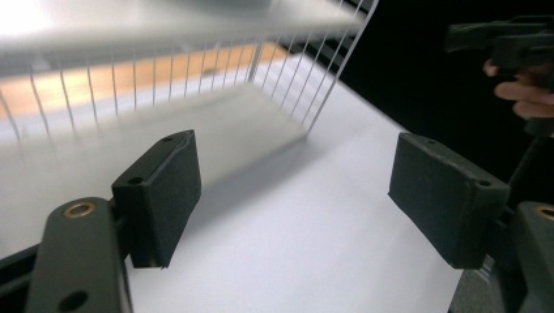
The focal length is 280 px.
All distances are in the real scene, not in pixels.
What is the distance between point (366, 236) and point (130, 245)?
352mm

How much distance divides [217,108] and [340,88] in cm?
33.2

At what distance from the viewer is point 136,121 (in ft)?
1.218

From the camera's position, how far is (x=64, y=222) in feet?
0.206

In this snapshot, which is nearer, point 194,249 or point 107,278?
point 107,278

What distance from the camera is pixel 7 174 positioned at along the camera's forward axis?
27.4 cm

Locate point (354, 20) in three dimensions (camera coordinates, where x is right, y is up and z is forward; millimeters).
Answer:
(92, 162, 335)

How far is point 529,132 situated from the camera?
0.298 metres

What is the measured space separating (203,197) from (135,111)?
6.22 inches

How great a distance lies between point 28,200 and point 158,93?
218mm

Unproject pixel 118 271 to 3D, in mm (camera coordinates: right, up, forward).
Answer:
(-29, -21, 51)

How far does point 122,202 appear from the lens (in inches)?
2.79

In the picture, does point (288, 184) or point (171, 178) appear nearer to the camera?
point (171, 178)

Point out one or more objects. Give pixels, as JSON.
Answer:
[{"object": "rack", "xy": [163, 72]}]

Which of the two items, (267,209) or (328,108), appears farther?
(328,108)

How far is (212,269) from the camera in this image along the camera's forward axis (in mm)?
286

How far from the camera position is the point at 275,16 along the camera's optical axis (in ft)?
0.868

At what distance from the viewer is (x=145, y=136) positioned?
1.179ft
